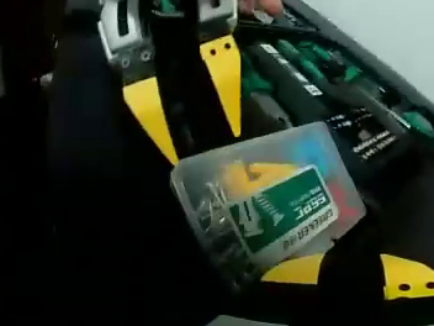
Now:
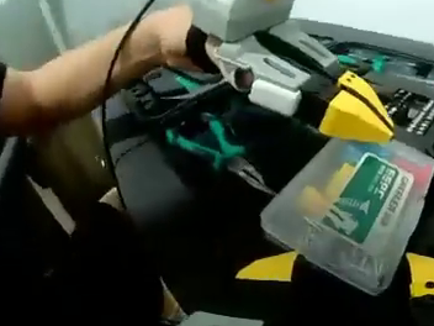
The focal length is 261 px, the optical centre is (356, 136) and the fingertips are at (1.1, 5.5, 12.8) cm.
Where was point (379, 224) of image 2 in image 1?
[280, 243]
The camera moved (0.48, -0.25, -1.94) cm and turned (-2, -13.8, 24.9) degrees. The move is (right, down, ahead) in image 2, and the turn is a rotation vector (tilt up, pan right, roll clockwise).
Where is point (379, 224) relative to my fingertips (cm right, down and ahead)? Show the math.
Same point in image 1: (280, 243)
Lens distortion: too large to triangulate
Estimated depth ≈ 14.0 cm
Right of the camera ≈ 1.3 cm
Down from the camera ≈ 4.9 cm
From the fingertips = (right, down, depth) - fingertips = (1.3, 4.9, 14.0) - (1.1, 5.5, 12.8) = (0.2, -0.6, 1.2) cm
Would the fingertips close on that exact spot? maybe
